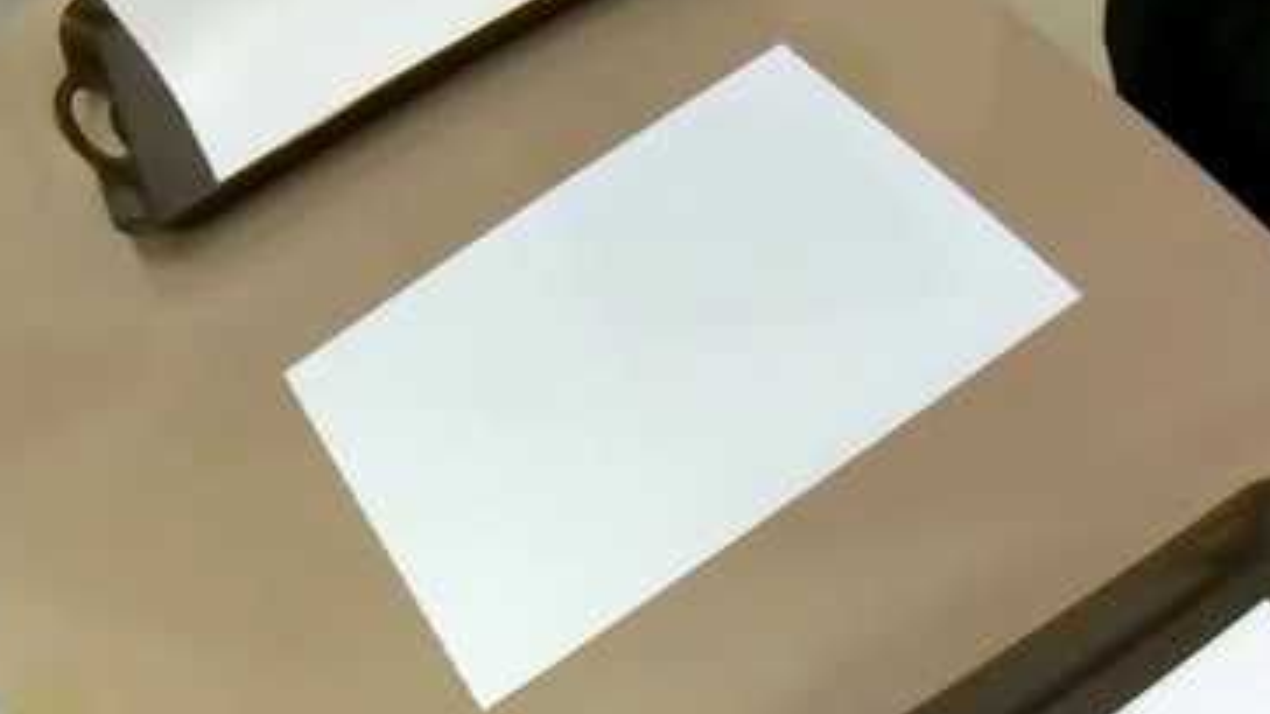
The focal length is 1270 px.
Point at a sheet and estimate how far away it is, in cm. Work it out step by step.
Position in the image: (725, 309)
Edges: (385, 541), (931, 168)
Size in the image = √((931 - 385)² + (541 - 168)²) = 661 px
True size ≈ 29.3 cm
Depth = focal length · true size / size in the image = 1270 · 29.3 / 661 = 56.3 cm
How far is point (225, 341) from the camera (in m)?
0.614
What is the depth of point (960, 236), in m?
0.511
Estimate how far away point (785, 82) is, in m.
0.577
